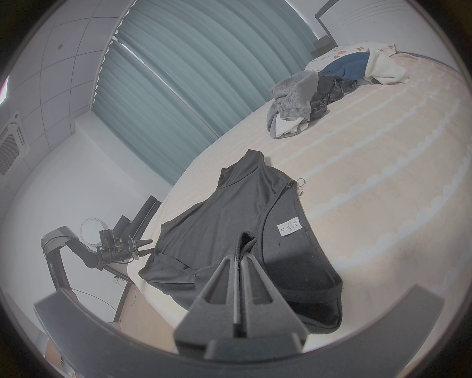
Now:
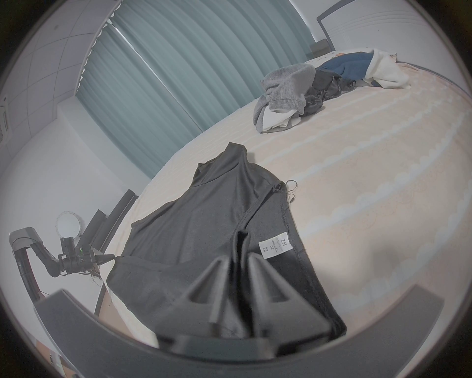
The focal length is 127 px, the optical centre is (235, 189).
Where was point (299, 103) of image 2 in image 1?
[305, 111]
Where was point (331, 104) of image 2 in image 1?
[335, 107]
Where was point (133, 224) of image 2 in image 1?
[162, 225]
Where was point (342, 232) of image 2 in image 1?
[337, 214]
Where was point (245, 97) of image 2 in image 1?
[255, 100]
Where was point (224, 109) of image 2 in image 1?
[236, 114]
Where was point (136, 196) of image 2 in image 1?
[159, 202]
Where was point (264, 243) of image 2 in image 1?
[281, 225]
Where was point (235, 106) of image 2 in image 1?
[247, 109]
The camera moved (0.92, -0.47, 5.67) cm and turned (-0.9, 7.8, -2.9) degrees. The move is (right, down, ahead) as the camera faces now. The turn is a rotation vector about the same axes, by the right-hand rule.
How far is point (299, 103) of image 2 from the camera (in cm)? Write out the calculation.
In image 1: (305, 111)
Lens distortion: too large to triangulate
Estimated depth: about 22.9 cm
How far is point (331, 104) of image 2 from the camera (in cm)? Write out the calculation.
In image 1: (335, 107)
Lens distortion: too large to triangulate
Estimated depth: about 24.2 cm
